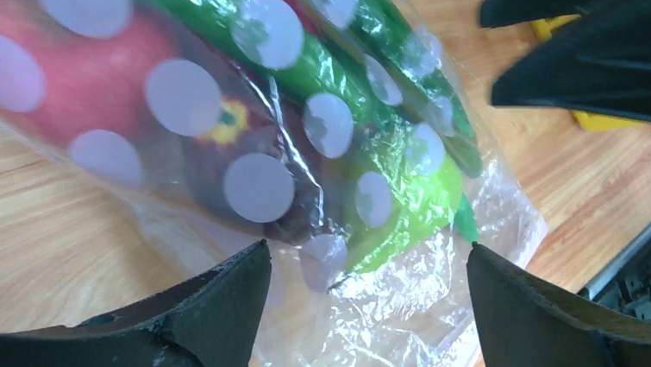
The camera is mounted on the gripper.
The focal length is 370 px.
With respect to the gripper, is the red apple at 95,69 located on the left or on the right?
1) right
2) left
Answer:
2)
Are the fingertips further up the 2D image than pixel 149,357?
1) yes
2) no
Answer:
1)
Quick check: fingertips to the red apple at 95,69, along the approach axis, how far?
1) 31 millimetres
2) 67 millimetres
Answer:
1)
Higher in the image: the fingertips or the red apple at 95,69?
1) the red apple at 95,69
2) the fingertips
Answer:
1)
